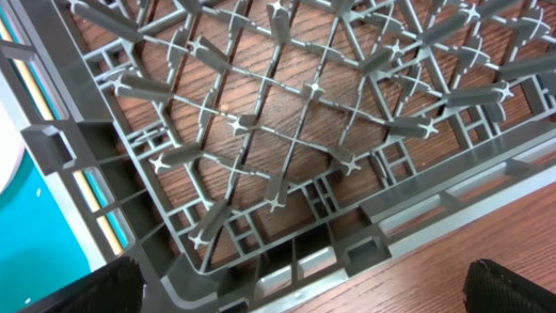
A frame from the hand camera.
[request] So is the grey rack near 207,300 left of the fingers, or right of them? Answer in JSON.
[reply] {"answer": "left"}
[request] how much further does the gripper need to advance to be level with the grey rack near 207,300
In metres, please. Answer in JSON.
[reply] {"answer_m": 0.108}
